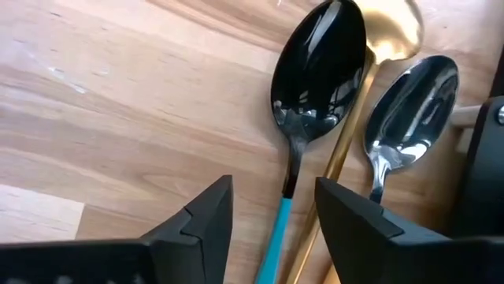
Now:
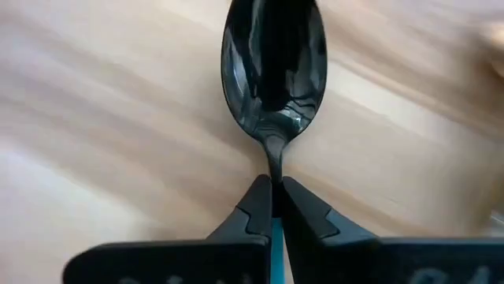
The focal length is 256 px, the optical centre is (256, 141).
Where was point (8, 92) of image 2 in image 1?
out of view
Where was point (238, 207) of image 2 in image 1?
on the gripper
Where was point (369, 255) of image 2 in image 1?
on the gripper
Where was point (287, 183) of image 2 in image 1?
on the gripper
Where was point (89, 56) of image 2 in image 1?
out of view
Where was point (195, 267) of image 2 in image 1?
on the gripper
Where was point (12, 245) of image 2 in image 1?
out of view
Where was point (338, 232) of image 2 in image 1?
on the gripper
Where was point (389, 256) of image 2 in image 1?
on the gripper
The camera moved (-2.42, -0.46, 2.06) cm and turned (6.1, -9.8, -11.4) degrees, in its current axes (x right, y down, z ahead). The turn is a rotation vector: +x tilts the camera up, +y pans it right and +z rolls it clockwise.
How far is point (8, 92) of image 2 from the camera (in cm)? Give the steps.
Match in image 1: out of view, so can't triangulate
Depth by eye ≈ 12.0 cm
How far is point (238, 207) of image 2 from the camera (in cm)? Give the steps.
Match in image 1: it moves with the camera, so can't triangulate
Depth by eye ≈ 7.4 cm
